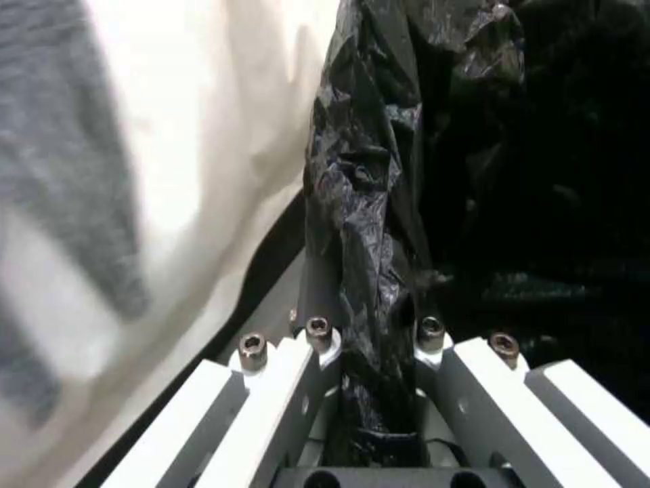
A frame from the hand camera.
**Could you estimate how far the spot at pixel (231, 88) is from the camera? Report lengths in cm.**
22.5 cm

**What's the camera's distance to the spot at pixel (163, 50)? Report lengths in cm.**
18.0 cm

**Based on this photo, what's the distance between the spot at pixel (46, 283) and the spot at pixel (298, 45)? Report lengths in cm.**
21.5 cm

**is the camera less than 60 cm away from the spot at pixel (298, 45)
Yes or no?**
yes

